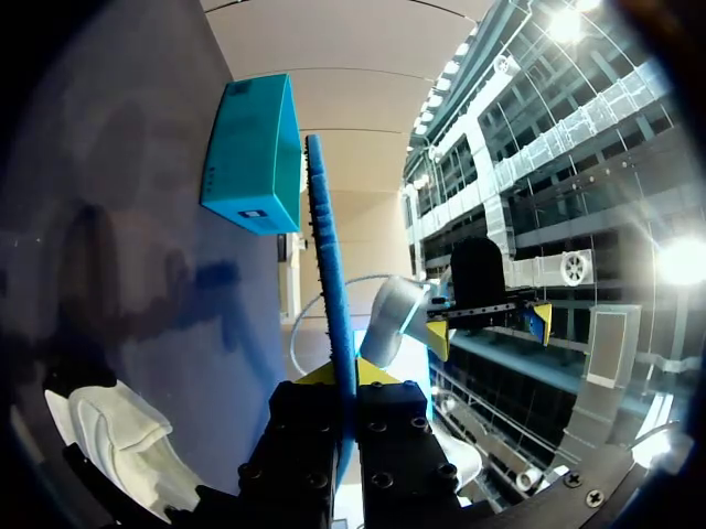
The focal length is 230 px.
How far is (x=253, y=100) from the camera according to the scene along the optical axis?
340 millimetres

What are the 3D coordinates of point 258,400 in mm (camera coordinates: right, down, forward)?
(-274, 389, 577)

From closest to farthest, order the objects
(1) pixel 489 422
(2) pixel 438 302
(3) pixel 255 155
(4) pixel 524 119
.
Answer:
(2) pixel 438 302, (3) pixel 255 155, (4) pixel 524 119, (1) pixel 489 422

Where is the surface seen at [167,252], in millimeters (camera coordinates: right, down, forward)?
(-254, -24, 248)

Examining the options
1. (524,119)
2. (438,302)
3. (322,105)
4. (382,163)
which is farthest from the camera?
(524,119)

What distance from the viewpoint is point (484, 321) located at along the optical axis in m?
0.24

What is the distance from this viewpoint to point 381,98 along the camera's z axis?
1666 mm

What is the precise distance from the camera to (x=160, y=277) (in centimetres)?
23.2

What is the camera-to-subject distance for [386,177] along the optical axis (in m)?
2.64

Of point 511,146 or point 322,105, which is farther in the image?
point 511,146

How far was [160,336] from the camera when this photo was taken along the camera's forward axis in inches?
8.66

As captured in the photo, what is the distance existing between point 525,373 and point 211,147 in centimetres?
604.8

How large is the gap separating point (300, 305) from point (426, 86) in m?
2.41

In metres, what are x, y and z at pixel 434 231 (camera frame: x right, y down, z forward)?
(2.553, -1.169, 6.797)

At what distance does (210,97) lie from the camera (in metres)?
0.29

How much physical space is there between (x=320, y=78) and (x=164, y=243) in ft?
6.24

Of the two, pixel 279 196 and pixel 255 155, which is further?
pixel 279 196

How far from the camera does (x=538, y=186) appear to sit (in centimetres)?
378.2

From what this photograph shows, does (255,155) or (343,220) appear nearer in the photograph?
(255,155)

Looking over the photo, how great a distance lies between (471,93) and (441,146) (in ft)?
6.57

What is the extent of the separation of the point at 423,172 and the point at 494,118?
3217 mm

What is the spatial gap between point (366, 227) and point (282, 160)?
6.455 ft

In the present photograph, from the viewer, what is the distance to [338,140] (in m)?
2.17
